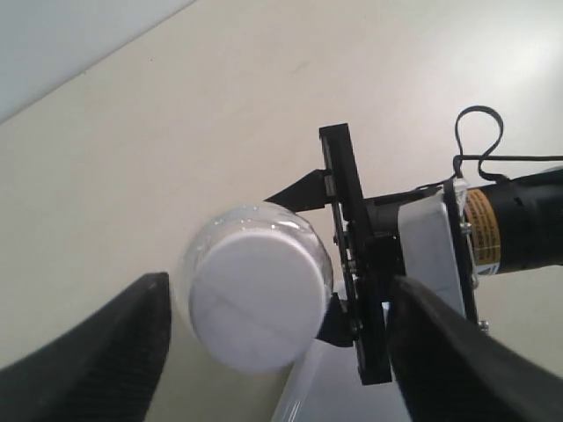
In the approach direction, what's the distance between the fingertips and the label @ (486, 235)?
About 12.3 cm
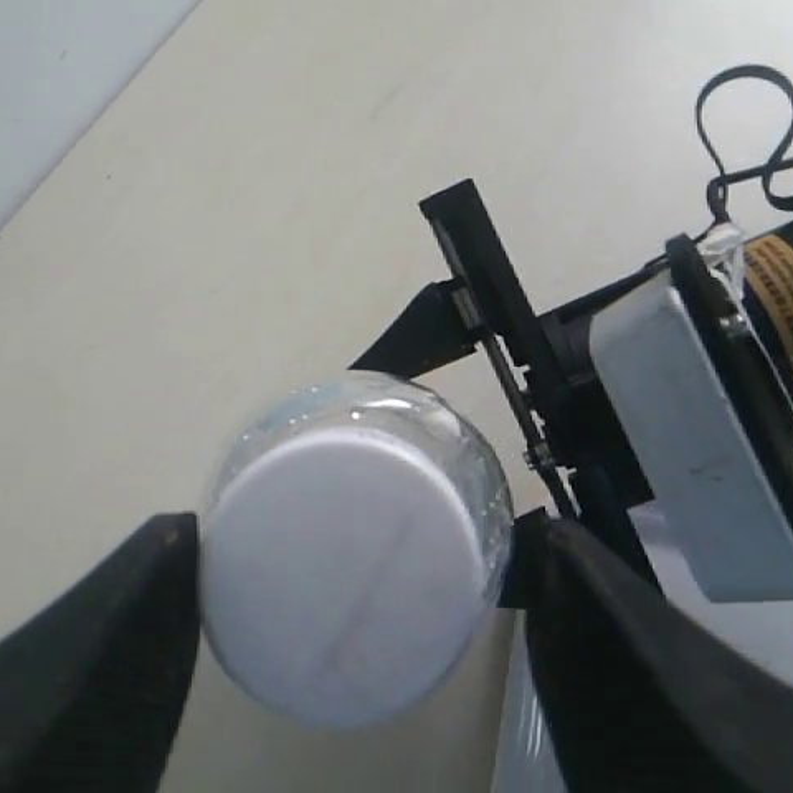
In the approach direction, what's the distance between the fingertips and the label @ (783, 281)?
About 11.8 cm
